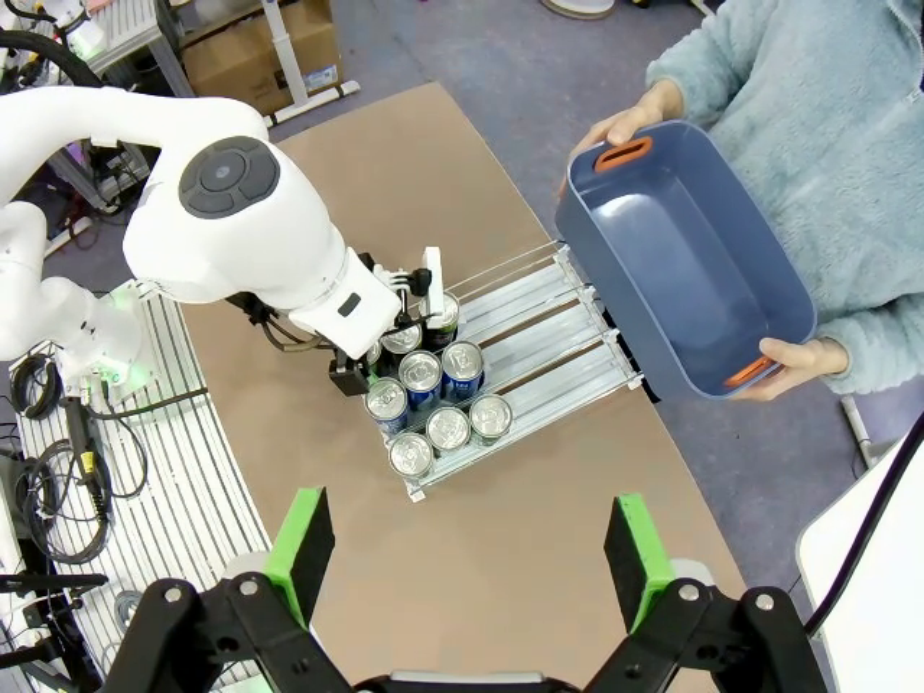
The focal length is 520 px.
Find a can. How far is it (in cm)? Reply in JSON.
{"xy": [386, 400], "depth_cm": 60.2}
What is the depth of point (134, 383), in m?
0.869
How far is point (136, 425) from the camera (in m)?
0.855
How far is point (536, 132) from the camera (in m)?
1.925
